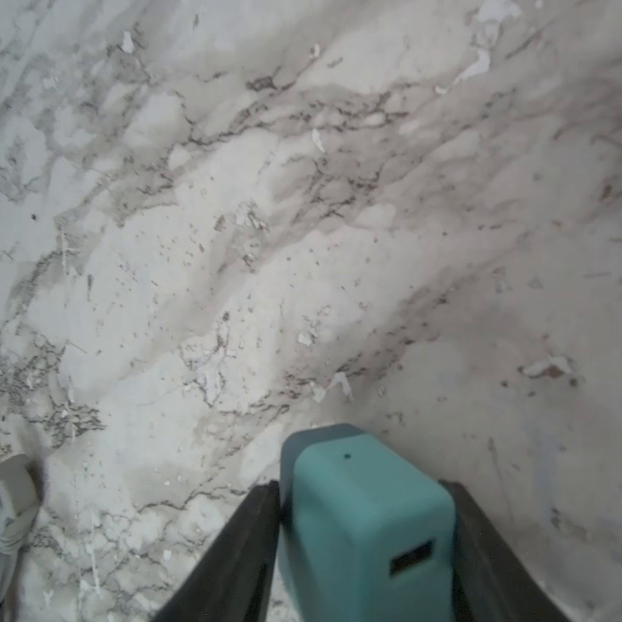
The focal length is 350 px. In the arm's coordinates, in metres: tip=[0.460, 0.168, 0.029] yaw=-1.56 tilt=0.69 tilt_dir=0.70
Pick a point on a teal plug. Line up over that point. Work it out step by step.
Teal plug: at (364, 528)
Spot straight below the gripper: (350, 507)
Offset right in the picture: about 0.017 m
Offset up in the picture: about 0.010 m (measured parallel to the ground, though from here the point appears below the landing spot)
Picture right, in the arm's axes = (cos(yaw), sin(yaw)) = (cos(-1.56), sin(-1.56)) = (0.011, -1.000)
Picture up, in the arm's axes = (-sin(yaw), cos(yaw)) = (1.000, 0.011)
Move = offset right * picture right + offset up * picture up = 0.017 * (0.011, -1.000) + 0.010 * (1.000, 0.011) = (0.010, -0.017) m
Target = tip + move = (0.460, 0.168) + (0.010, -0.017) = (0.470, 0.151) m
Distance to move = sqrt(0.010^2 + (-0.017)^2) = 0.01972 m
Lined up before moving (within 0.02 m)? 0.01972 < 0.02, so yes
